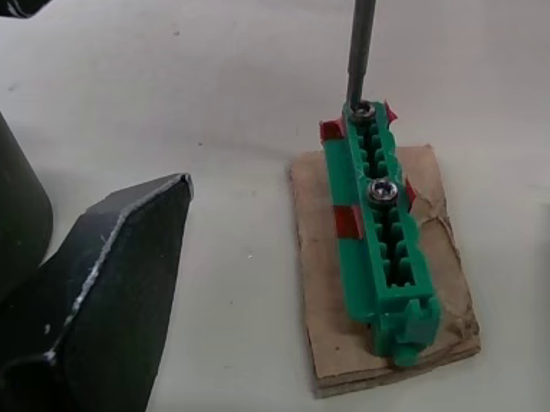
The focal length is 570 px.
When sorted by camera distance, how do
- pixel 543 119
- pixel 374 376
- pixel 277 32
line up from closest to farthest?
pixel 374 376 < pixel 543 119 < pixel 277 32

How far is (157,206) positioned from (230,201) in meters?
0.030

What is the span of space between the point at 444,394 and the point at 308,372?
0.070ft

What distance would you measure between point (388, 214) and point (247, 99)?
0.187ft

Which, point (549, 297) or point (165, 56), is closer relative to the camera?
point (549, 297)

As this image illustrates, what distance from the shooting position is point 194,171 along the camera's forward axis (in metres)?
0.123

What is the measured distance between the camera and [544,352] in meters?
0.089

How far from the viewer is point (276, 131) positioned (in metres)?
0.129

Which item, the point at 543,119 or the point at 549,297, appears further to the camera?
the point at 543,119

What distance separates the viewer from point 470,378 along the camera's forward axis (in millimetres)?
89

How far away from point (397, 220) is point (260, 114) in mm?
53

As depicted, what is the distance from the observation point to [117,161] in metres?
0.126

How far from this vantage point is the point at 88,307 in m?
0.065

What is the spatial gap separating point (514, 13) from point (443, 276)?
3.83 inches

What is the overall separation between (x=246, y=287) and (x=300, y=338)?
0.045 ft

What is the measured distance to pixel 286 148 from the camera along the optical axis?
0.125 metres

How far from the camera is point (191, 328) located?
99 mm

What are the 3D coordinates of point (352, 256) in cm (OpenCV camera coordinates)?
(1.3, 0.8, 9.4)

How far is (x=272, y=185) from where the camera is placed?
4.66 inches

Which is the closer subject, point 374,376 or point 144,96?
point 374,376

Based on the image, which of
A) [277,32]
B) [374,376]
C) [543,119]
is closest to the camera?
[374,376]

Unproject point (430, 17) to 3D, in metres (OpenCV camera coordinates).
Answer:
(0.044, -0.053, 0.154)

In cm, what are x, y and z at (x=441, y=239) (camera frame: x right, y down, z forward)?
(3.0, 0.6, 10.2)
